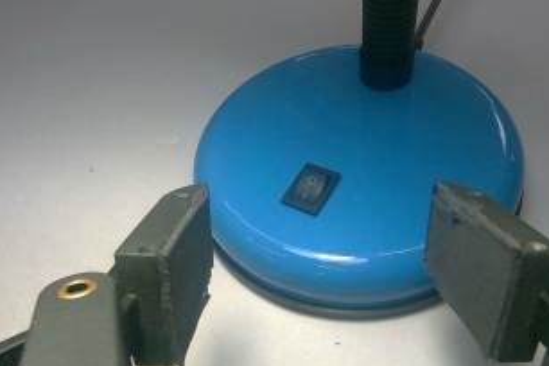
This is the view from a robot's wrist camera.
The width across the black rocker switch at (311, 189) works out to 1.5 cm.
